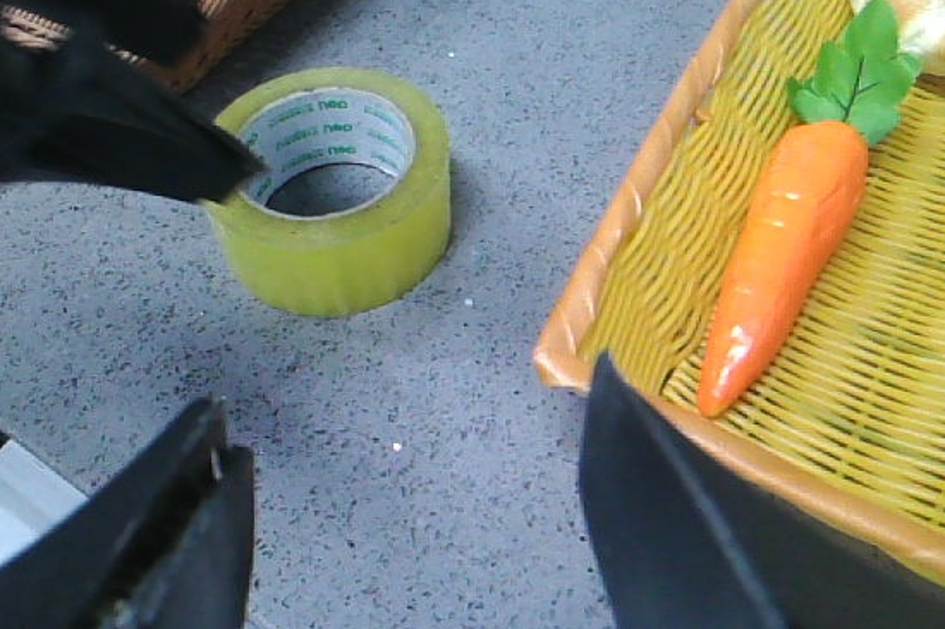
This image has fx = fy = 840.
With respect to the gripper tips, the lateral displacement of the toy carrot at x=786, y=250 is 14.5 cm right.
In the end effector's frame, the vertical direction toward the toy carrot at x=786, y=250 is down.
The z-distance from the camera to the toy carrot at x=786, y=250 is 32.4 cm.
